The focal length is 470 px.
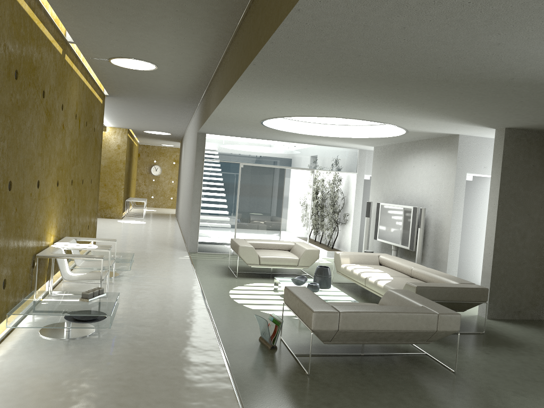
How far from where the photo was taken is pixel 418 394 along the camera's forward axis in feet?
12.9

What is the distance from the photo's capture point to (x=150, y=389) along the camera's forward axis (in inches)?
143

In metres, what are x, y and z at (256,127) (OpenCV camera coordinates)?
(-0.29, -1.42, 8.74)

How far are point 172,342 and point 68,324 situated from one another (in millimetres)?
994

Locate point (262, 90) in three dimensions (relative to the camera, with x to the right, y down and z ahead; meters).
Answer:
(-0.11, -1.28, 5.29)

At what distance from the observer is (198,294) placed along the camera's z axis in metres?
6.77

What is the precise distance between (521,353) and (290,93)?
3882mm

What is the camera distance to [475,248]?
7954 millimetres

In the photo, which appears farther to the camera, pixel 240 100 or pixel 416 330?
pixel 240 100

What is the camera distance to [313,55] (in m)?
3.76

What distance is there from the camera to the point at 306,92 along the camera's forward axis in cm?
524

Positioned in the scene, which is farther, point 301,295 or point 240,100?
point 240,100

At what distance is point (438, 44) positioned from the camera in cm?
327

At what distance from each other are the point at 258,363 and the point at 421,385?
1.45m

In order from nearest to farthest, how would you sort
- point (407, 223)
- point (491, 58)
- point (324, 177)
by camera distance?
point (491, 58)
point (407, 223)
point (324, 177)

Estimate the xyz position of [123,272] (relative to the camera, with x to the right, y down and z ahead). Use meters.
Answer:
(-2.49, 1.15, 7.90)

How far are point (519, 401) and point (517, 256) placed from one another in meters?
3.26

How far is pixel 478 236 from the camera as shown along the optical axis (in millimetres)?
7953

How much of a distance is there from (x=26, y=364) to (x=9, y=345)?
1.68 feet

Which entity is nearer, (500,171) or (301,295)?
(301,295)

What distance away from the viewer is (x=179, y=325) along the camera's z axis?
5.27 meters

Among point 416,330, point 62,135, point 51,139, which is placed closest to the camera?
point 416,330

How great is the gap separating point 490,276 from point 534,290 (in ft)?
2.50
